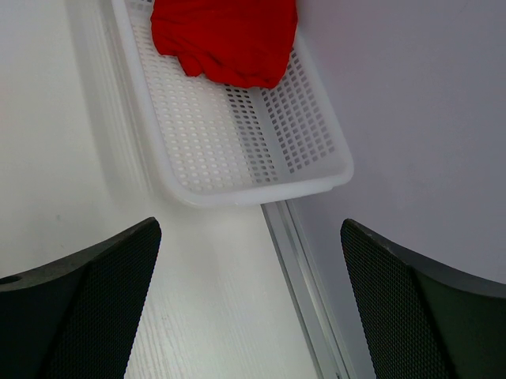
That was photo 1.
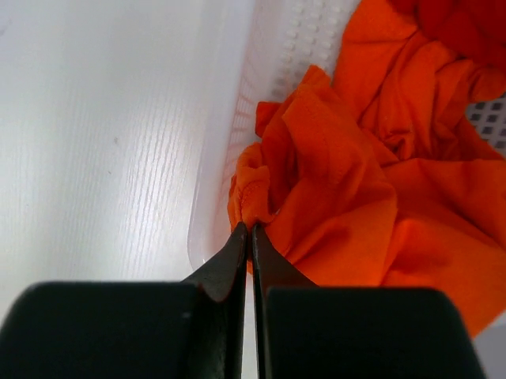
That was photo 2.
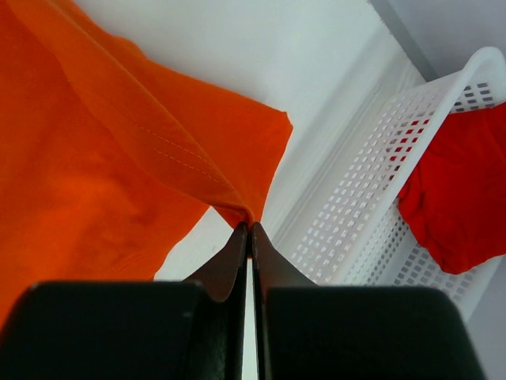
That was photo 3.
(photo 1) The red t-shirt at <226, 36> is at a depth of 0.435m.
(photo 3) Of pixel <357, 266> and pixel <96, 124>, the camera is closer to pixel <96, 124>.
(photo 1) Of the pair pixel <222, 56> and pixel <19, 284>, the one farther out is pixel <222, 56>.
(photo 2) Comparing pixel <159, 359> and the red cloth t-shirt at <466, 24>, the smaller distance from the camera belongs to pixel <159, 359>.
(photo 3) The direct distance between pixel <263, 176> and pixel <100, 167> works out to 0.138m.
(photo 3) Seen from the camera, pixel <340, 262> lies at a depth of 0.267m.
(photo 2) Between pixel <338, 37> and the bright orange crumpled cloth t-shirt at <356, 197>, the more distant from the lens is pixel <338, 37>.
